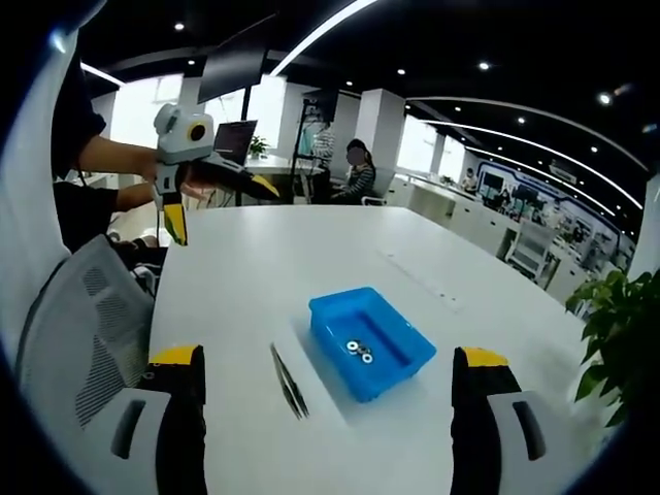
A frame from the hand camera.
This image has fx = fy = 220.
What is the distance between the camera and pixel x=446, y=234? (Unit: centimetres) 93.3cm.
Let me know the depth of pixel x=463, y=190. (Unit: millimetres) 4640mm.
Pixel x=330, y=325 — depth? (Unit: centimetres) 34.1cm.
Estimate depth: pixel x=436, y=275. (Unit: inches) 21.8in.
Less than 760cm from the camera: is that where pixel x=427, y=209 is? Yes.
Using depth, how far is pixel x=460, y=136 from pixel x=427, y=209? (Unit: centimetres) 422.6cm.
